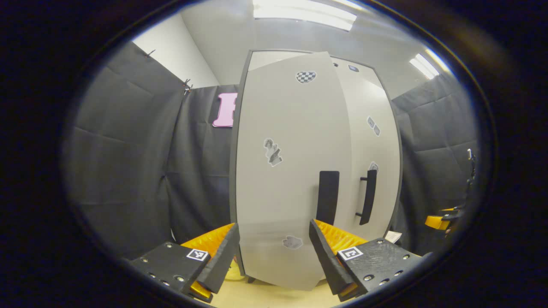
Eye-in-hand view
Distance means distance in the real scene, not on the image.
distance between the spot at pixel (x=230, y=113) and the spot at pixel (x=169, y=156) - 60.6 centimetres
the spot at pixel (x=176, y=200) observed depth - 73.0 centimetres
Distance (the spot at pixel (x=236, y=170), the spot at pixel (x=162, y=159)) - 84.1 centimetres
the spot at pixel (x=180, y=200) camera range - 74.3 centimetres
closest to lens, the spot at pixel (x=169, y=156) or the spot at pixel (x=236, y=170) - The spot at pixel (x=236, y=170)
